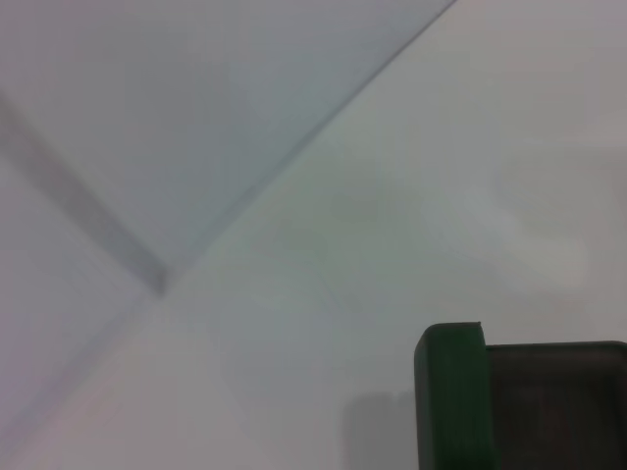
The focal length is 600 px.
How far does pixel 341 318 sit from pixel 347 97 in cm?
16.7

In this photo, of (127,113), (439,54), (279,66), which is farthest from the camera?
(439,54)

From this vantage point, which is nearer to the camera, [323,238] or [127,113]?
[127,113]

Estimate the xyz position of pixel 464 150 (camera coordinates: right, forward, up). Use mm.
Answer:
(101, 403, 57)

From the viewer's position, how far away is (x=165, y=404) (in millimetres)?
387

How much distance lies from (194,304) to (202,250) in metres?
0.040

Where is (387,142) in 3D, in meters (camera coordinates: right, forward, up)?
(0.052, 0.426, 0.066)

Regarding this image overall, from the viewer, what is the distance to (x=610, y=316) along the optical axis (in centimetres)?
32.5

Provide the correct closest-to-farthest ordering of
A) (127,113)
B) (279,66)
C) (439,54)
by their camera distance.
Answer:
1. (127,113)
2. (279,66)
3. (439,54)

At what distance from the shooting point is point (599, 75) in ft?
1.313

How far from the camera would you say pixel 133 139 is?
0.332m

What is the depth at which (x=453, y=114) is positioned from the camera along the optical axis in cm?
42.0

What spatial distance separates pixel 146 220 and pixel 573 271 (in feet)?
0.854

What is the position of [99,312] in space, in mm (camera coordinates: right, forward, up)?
(-153, 428, -56)

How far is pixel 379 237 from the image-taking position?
0.394m

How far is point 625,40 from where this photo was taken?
1.337 feet

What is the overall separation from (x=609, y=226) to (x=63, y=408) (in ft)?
1.207

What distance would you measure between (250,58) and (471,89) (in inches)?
6.42

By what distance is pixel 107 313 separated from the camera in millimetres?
430

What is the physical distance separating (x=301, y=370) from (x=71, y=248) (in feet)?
0.547

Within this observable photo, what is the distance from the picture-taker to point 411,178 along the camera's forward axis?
0.406 metres

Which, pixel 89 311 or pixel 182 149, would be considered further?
pixel 89 311
